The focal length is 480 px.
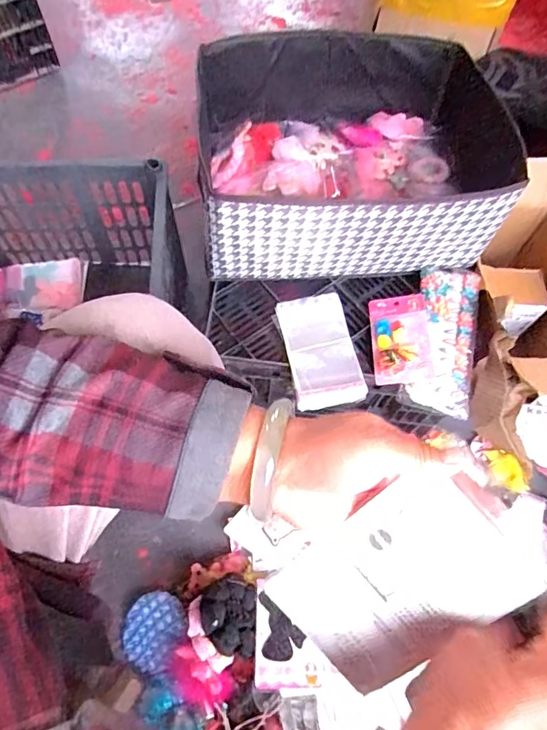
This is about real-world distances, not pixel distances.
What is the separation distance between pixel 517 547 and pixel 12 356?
0.304 meters

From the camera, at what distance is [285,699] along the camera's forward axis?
23.72 inches

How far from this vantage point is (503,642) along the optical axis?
10.09 inches

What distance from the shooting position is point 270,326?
0.704 metres

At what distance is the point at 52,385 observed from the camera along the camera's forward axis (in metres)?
0.273

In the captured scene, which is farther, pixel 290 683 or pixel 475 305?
pixel 475 305

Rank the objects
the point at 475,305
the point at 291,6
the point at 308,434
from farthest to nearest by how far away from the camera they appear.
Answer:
the point at 291,6, the point at 475,305, the point at 308,434

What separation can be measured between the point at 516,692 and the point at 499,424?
0.525 m

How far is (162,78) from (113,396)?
1.214m

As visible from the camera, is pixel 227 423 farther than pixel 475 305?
No

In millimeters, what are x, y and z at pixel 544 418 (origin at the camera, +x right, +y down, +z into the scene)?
(462, 92, 813)

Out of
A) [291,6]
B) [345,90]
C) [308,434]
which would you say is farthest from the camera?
[291,6]

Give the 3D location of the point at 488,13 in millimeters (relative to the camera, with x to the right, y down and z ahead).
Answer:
(447, -731, 991)

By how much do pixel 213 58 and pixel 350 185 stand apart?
274 mm

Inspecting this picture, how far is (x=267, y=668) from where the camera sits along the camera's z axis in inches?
23.96

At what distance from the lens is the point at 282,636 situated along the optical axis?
62.7cm

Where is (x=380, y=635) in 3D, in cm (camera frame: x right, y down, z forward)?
(6.6, 16.6, 29.3)

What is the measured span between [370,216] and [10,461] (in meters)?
0.478

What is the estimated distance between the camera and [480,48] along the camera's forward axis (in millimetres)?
1037

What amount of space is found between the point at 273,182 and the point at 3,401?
0.545 metres

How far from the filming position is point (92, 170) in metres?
0.728

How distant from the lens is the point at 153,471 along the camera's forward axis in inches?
10.81
